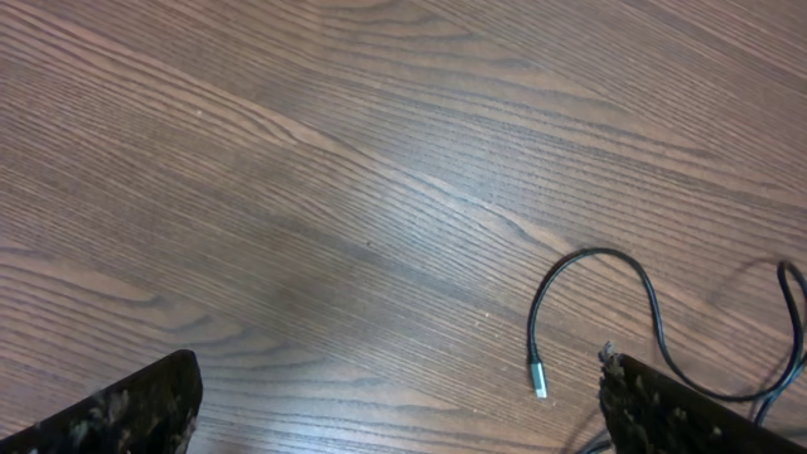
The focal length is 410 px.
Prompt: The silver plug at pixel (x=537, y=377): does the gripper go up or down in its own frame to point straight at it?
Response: Move the gripper down.

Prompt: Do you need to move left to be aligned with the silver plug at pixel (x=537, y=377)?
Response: No.

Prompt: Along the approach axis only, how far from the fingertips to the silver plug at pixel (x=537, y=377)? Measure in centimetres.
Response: Something like 17.8 cm.

